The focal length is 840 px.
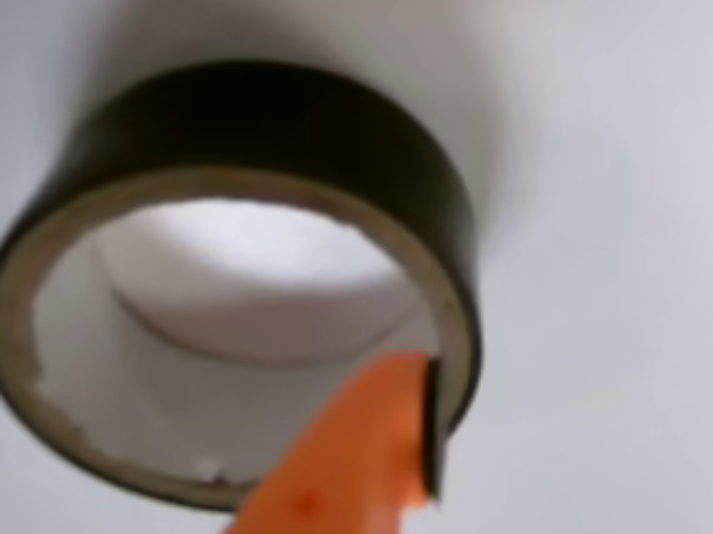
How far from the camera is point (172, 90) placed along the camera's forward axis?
0.09m

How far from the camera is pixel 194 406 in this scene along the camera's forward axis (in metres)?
0.11

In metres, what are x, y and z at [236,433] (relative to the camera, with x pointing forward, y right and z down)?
(0.106, -0.013, 0.019)

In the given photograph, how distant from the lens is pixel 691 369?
11.4 centimetres

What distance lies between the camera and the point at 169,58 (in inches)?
3.54

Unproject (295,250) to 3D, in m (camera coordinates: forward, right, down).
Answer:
(0.104, -0.007, -0.002)

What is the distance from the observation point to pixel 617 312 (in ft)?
0.36

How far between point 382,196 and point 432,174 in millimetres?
12

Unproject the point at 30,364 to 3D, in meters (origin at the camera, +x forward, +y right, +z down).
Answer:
(0.092, -0.031, 0.009)

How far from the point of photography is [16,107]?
9.4 cm

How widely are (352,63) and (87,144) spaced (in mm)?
26

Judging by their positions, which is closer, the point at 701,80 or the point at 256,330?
the point at 701,80

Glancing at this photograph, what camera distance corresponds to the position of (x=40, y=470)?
13.0cm

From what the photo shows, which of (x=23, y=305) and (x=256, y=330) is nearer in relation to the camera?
(x=23, y=305)

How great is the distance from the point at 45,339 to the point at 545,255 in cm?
5.5

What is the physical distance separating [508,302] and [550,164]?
0.070ft

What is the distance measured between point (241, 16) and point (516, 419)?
6.8cm

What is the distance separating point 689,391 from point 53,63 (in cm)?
9.0

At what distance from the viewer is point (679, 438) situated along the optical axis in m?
0.12

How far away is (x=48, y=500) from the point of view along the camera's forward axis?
0.13 meters
